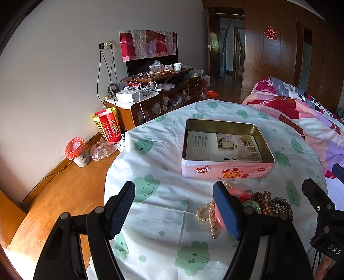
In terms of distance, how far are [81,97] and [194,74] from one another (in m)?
1.50

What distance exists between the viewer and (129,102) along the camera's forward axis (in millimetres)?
1030

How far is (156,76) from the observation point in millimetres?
1208

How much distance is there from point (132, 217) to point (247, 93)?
3233mm

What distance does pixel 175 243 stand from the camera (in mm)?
153

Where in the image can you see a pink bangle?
(219,219)

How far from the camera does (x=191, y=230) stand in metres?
0.17

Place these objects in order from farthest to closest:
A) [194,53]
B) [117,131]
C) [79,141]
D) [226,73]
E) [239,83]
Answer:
1. [226,73]
2. [239,83]
3. [194,53]
4. [117,131]
5. [79,141]

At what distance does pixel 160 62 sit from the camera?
4.688 feet

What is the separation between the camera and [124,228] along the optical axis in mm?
170

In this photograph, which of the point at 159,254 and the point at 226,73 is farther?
the point at 226,73

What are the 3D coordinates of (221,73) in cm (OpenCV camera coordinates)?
(150.0, -236.8, 347.6)

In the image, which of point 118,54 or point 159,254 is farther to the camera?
point 118,54

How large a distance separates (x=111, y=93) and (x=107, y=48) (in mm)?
525

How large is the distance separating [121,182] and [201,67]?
9.760ft

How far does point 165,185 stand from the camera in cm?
23.1

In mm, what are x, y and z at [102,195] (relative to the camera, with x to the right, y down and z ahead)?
(-542, 361, 861)

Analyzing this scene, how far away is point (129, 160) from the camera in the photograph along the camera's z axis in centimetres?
27.1
